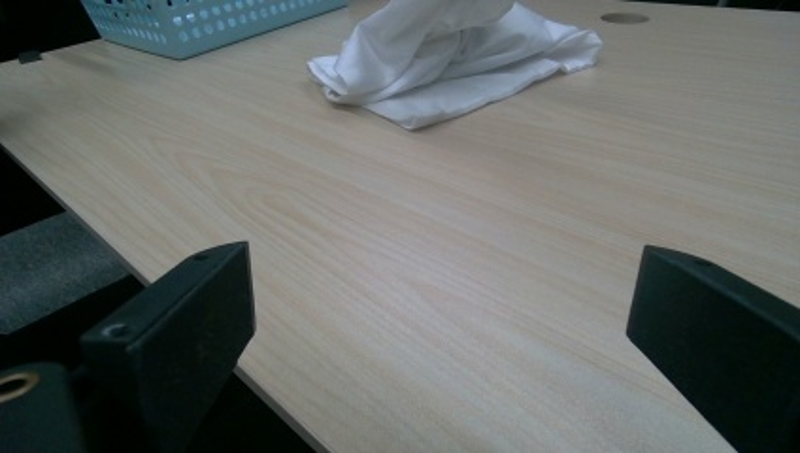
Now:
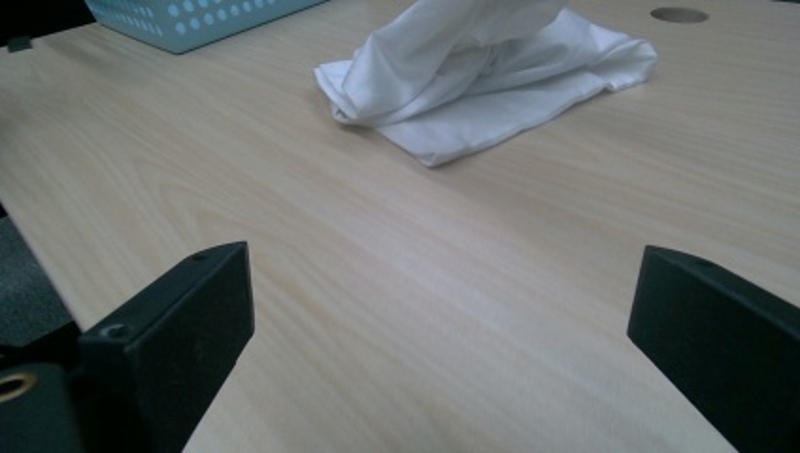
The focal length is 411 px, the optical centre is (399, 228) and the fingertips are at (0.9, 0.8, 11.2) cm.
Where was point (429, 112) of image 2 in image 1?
[409, 91]
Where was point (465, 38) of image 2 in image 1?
[437, 25]
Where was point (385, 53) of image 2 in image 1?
[370, 40]
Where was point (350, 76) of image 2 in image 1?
[340, 60]
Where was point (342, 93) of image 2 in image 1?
[333, 75]
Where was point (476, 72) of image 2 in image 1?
[448, 59]
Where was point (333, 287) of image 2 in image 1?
[333, 214]
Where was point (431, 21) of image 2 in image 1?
[408, 10]
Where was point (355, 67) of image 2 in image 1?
[344, 52]
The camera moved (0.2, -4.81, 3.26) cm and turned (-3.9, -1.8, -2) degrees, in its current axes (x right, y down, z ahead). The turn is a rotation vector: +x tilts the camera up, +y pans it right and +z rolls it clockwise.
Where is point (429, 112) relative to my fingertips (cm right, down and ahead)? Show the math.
In image 1: (409, 91)
Lens distortion: small
Without the rotation = (409, 91) rotated by (3.9, 1.8, 2) degrees = (428, 60)
Disparity in y = 60 - 112 = -52 px
Pixels from centre = 60 - 228 = -168 px
Depth = (focal length * move down - pixels from centre * move ahead) / disparity = (411 * (-4.81) - (-168) * 3.26) / (-52) = (-1976.91 - (-547.68)) / (-52) = -1429.23 / (-52) = 27.5 cm
Right of the camera = (x - centre x) * depth / focal length = (429 - 399) * 27.5 / 411 = 2.0 cm
Down from the camera = (y - centre y) * depth / focal length = (112 - 228) * 27.5 / 411 = -7.8 cm
From the fingertips = (right, down, depth) - fingertips = (2.0, -7.8, 27.5) - (0.9, 0.8, 11.2) = (1.1, -8.6, 16.3) cm
Would closing now pinch that exact spot? no
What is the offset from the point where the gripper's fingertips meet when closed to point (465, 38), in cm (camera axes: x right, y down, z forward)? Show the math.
In image 1: (437, 25)
Lens distortion: small
Without the rotation = (437, 25) rotated by (3.9, 1.8, 2) degrees = (460, -10)
Disparity in y = -10 - 38 = -48 px
Pixels from centre = -10 - 228 = -238 px
Depth = (focal length * move down - pixels from centre * move ahead) / disparity = (411 * (-4.81) - (-238) * 3.26) / (-48) = (-1976.91 - (-775.88)) / (-48) = -1201.03 / (-48) = 25.0 cm
Right of the camera = (x - centre x) * depth / focal length = (465 - 399) * 25.0 / 411 = 4.0 cm
Down from the camera = (y - centre y) * depth / focal length = (38 - 228) * 25.0 / 411 = -11.6 cm
From the fingertips = (right, down, depth) - fingertips = (4.0, -11.6, 25.0) - (0.9, 0.8, 11.2) = (3.1, -12.4, 13.8) cm
Would closing now pinch that exact spot? no
